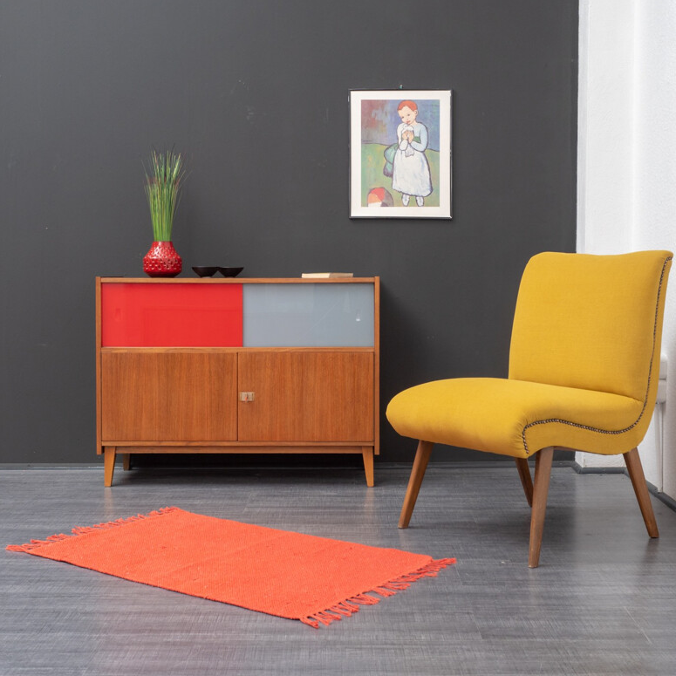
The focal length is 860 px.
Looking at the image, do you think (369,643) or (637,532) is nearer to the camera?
(369,643)

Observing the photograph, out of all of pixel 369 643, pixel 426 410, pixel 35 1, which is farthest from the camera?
pixel 35 1

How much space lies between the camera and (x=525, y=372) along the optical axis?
3.19 m

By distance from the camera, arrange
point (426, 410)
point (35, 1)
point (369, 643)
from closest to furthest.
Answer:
point (369, 643) < point (426, 410) < point (35, 1)

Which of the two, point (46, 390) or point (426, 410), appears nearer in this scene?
point (426, 410)

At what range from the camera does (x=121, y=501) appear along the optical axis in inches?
136

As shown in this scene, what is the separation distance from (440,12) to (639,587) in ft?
9.21

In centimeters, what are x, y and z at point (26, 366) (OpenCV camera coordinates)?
(-149, 14, 412)

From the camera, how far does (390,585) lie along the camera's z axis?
7.88 ft

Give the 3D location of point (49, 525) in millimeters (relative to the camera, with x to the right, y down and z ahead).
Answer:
(-1036, 673, 3091)

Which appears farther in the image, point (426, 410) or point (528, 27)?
point (528, 27)

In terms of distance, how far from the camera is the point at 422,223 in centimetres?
411

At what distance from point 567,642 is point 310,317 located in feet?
6.66

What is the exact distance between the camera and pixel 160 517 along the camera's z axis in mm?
3179

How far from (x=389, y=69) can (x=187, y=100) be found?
3.20 feet

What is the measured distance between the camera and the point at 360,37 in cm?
407

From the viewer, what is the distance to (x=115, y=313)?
148 inches

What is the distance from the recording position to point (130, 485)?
3786mm

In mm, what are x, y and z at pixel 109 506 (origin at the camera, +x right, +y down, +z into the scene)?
(-897, 661, 3379)

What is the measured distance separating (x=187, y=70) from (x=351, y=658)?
3033mm

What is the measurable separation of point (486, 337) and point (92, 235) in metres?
1.95

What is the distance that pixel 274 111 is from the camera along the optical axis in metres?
4.10

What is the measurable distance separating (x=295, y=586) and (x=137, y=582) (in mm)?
463
